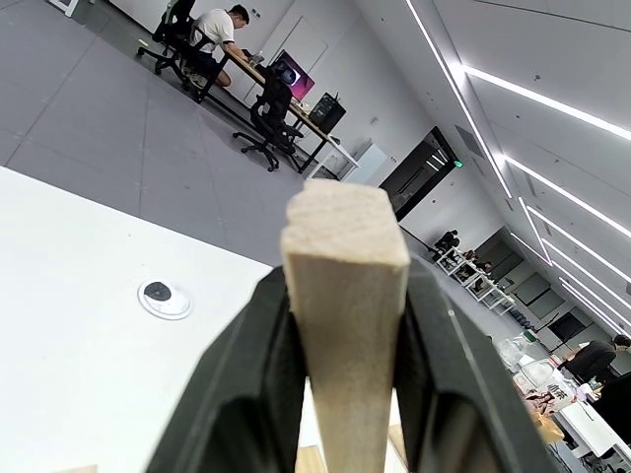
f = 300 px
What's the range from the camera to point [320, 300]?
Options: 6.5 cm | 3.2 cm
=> 6.5 cm
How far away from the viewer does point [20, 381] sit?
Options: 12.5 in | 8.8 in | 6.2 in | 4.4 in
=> 8.8 in
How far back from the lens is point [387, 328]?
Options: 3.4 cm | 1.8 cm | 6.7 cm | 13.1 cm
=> 6.7 cm
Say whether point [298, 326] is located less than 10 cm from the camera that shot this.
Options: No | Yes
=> Yes
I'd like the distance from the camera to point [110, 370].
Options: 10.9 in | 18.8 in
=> 10.9 in
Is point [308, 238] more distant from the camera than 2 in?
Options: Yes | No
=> Yes
